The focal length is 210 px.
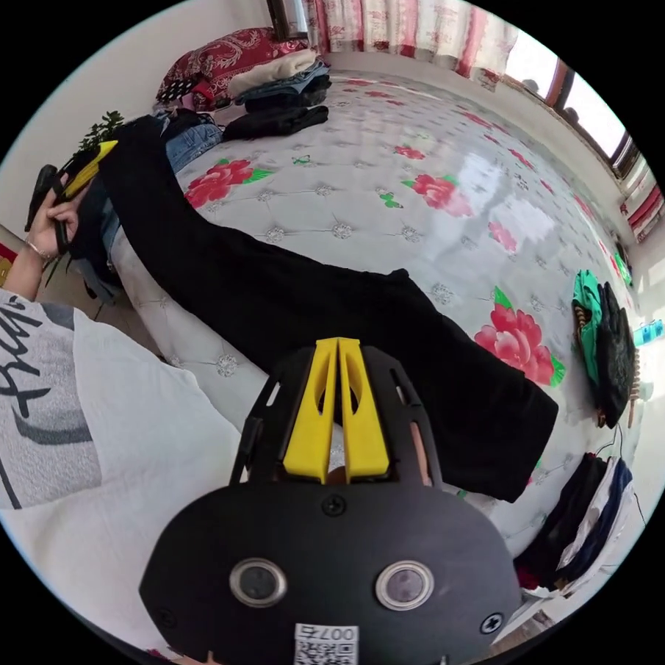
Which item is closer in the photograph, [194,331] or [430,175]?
[194,331]

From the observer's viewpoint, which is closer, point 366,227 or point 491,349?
point 491,349

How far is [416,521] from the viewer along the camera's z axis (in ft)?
0.12

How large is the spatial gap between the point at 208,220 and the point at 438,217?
461mm

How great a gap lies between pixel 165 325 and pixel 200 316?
0.09m

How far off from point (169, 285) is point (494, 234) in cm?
65.0

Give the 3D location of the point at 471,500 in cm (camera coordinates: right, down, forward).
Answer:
(21.6, 24.8, 20.5)

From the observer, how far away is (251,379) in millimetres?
261

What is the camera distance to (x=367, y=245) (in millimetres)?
318

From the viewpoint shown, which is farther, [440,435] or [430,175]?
[430,175]

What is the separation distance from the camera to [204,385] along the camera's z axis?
0.26 metres

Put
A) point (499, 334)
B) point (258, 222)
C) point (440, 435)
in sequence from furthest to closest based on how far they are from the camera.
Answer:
point (258, 222) → point (499, 334) → point (440, 435)

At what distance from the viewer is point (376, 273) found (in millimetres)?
293

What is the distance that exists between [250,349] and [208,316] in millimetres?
93

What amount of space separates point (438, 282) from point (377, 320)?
12.9cm

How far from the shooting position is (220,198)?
0.37 m

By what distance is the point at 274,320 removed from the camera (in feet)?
0.90

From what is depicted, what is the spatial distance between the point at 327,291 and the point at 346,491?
259 mm

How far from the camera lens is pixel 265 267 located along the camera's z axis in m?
0.29

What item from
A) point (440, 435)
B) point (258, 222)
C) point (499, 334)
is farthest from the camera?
point (258, 222)

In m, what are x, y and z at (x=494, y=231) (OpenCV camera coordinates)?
(0.347, -0.223, 0.336)

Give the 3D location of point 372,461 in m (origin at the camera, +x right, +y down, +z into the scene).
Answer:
(0.013, 0.041, 0.057)

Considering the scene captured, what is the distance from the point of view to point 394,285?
0.28 meters
